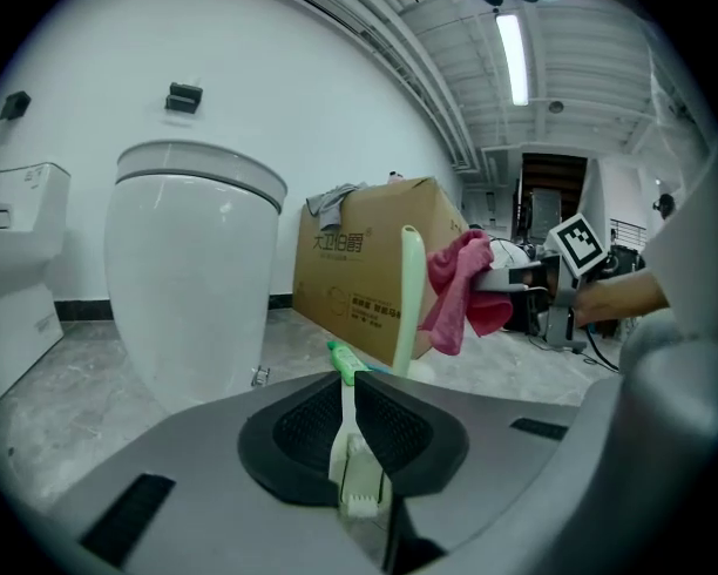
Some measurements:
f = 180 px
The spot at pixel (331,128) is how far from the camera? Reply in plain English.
It's 97.3 cm away.
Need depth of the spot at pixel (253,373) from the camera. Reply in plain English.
Around 32.0 cm.
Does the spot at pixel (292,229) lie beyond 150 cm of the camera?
nope
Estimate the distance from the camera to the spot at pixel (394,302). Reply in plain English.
The camera is 58.6 cm from the spot at pixel (394,302).
